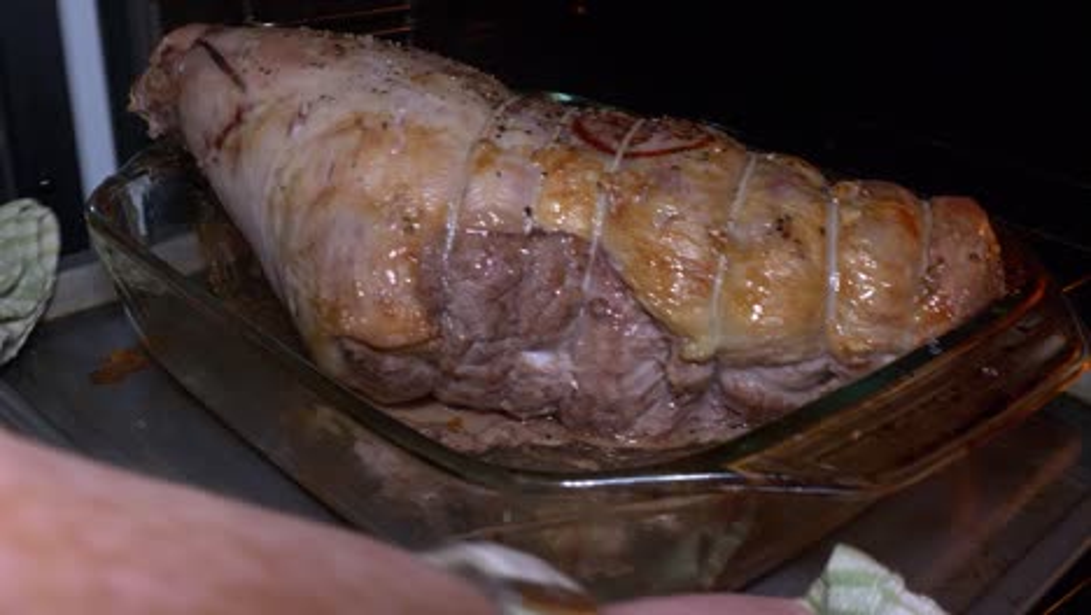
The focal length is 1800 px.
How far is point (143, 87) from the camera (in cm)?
79.9
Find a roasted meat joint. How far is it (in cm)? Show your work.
Location: (551, 243)
Edge pixels: (131, 103), (963, 320)
Size in the image = √((963 - 131)² + (320 - 103)²) = 860 px
Physical size ≈ 33.8 cm
Distance from the camera = focal length · physical size / size in the image = 1800 · 33.8 / 860 = 70.7 cm
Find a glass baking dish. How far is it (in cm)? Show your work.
Location: (576, 506)
Edge pixels: (157, 359), (1052, 394)
Size in the image = √((1052 - 157)² + (394 - 359)²) = 896 px
Physical size ≈ 32.2 cm
Distance from the camera = focal length · physical size / size in the image = 1800 · 32.2 / 896 = 64.7 cm
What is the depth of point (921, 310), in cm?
69.4
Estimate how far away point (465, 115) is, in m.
0.732
